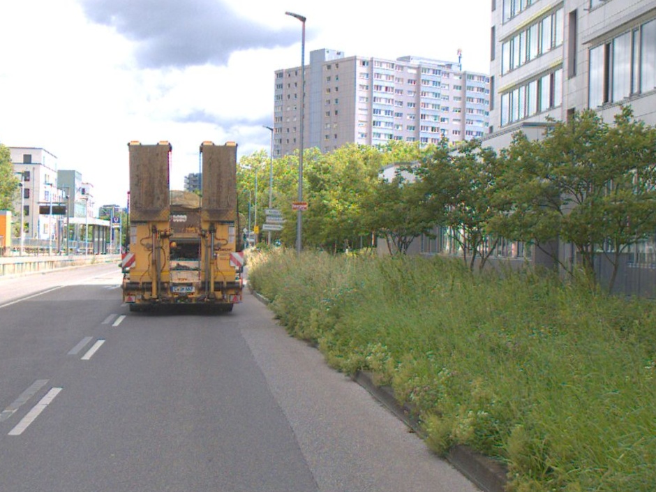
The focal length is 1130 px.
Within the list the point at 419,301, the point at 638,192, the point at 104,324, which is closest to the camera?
the point at 419,301

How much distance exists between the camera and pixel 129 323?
70.3 feet

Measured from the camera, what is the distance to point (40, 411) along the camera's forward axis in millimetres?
10107

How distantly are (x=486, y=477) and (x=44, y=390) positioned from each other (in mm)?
5803

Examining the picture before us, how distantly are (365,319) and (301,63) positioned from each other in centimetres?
2273

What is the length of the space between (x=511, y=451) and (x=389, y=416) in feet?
9.14

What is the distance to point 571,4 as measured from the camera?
133ft

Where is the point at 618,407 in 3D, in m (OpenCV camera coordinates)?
(1.36, 0.72, 5.41)

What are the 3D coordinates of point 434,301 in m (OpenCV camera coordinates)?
(1.46, 0.73, 15.66)

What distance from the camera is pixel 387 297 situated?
52.4 feet

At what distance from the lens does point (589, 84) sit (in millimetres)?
38747

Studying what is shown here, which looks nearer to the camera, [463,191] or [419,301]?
[419,301]

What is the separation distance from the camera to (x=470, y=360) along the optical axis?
34.1ft

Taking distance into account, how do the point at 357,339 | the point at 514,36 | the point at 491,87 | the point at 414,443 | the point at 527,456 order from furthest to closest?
the point at 491,87 > the point at 514,36 > the point at 357,339 > the point at 414,443 > the point at 527,456

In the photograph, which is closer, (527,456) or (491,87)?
(527,456)

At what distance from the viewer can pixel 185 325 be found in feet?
69.2

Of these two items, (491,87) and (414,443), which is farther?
(491,87)

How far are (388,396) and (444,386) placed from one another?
1712 millimetres

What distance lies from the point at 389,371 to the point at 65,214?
6231 cm

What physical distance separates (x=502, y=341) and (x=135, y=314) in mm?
13651

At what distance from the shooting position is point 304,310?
18.4 meters

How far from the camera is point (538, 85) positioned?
68815mm

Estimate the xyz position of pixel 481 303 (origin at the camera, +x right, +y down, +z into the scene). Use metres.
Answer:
(2.17, 0.77, 16.28)
